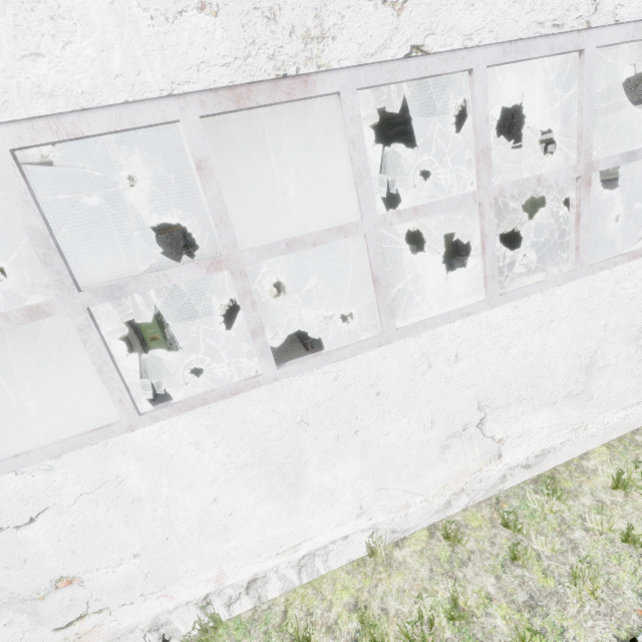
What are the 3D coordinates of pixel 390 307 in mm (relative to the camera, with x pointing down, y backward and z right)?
(-140, -3326, 722)

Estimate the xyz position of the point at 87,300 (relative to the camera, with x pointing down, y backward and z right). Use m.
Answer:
(-0.17, -2.59, -1.88)

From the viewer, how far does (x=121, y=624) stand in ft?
11.2

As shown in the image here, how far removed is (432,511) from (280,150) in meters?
14.4

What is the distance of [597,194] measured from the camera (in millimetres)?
12891

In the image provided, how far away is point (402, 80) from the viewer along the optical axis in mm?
2801

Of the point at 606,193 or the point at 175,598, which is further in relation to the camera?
the point at 606,193

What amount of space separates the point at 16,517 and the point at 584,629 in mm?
5287

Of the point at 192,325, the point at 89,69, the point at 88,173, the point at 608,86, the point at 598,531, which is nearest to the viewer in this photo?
the point at 89,69

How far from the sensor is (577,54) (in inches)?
127

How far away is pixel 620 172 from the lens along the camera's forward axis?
26156mm

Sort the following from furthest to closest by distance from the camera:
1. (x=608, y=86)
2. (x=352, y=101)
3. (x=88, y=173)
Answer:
1. (x=608, y=86)
2. (x=88, y=173)
3. (x=352, y=101)

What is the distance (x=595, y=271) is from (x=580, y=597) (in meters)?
3.52

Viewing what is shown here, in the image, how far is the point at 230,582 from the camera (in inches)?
143

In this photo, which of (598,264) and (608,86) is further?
(608,86)

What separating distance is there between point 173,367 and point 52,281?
7.40 metres

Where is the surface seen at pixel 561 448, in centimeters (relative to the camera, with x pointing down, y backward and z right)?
(182, -457, 342)

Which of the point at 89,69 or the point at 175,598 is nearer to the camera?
the point at 89,69

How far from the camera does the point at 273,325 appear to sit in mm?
13820

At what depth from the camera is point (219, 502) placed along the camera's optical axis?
3.34 m

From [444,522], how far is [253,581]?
2.51 meters

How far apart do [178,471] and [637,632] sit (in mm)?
4474

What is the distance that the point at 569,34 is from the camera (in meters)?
3.08
